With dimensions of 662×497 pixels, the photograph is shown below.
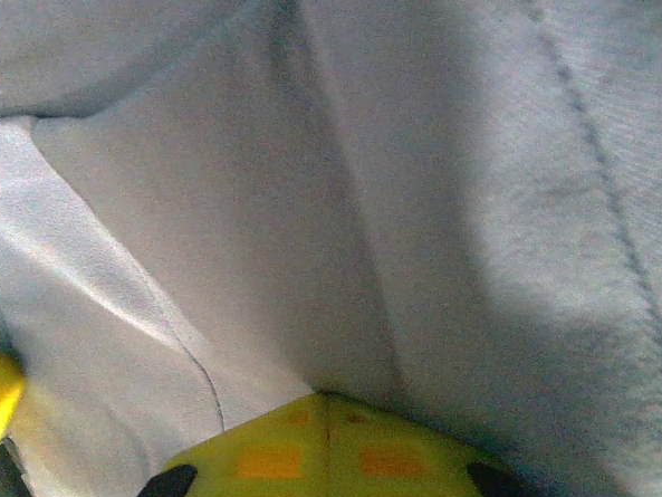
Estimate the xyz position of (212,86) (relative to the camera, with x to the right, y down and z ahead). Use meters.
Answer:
(-0.022, -0.030, 0.081)

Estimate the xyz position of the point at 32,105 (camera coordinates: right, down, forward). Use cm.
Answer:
(-8.7, -4.2, 12.5)

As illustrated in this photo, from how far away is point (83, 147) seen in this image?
0.115 metres

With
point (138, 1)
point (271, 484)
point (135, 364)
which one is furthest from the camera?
point (135, 364)

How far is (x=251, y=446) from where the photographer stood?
70 millimetres

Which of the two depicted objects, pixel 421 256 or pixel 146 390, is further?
pixel 146 390

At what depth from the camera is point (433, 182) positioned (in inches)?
2.50

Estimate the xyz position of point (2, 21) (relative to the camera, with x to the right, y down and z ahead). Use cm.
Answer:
(-8.7, -6.0, 11.4)

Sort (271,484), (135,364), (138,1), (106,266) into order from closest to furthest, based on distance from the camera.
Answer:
(271,484) < (138,1) < (106,266) < (135,364)

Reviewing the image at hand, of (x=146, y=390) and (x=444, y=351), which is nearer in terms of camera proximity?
(x=444, y=351)

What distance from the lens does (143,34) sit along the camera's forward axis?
87 mm

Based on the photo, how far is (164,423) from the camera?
0.159 meters

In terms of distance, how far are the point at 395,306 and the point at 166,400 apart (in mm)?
109

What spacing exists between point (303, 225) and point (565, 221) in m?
0.044

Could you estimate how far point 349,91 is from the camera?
66mm

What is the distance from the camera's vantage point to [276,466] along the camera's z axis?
65 mm

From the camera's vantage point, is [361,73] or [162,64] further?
[162,64]

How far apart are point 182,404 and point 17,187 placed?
0.305ft

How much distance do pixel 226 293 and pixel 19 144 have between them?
3.54 inches

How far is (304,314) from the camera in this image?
0.298ft

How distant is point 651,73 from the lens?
0.045 metres

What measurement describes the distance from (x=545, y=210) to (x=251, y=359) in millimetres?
77

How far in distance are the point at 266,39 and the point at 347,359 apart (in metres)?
0.061
